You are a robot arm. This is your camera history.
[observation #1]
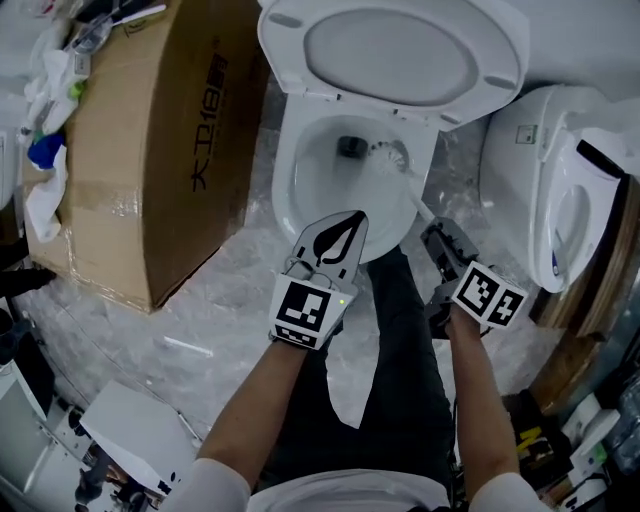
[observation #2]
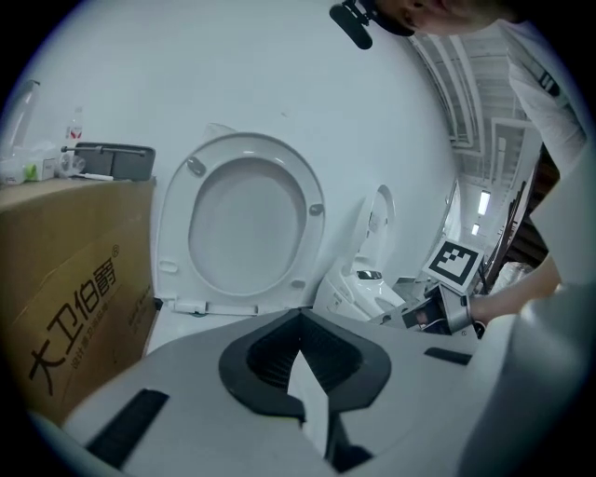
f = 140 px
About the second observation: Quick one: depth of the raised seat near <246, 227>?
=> 29.1 centimeters
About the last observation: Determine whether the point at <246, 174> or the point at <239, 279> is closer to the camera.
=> The point at <246, 174>
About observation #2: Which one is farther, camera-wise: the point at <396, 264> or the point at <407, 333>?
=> The point at <396, 264>
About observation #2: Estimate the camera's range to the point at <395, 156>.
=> 77.7 centimeters
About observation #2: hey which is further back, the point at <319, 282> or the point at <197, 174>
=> The point at <319, 282>
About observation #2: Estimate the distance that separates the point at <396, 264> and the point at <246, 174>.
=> 157.7 centimeters
